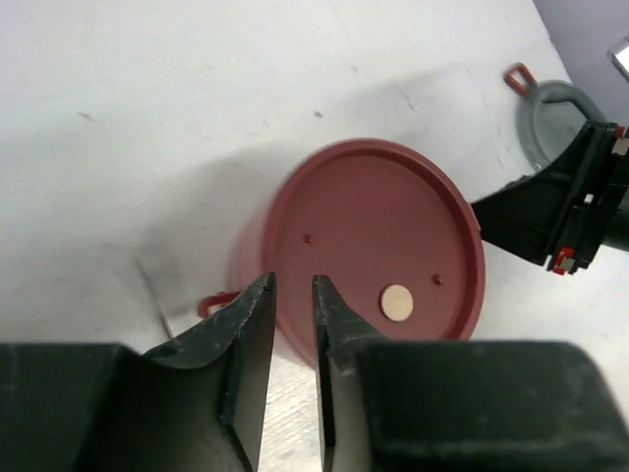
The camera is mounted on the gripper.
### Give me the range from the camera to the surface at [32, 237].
It's roughly 283 mm from the lens.

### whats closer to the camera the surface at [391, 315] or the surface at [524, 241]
It looks like the surface at [391, 315] is nearer.

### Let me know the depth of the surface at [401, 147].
233 mm from the camera.

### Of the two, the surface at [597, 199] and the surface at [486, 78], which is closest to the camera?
The surface at [597, 199] is in front.

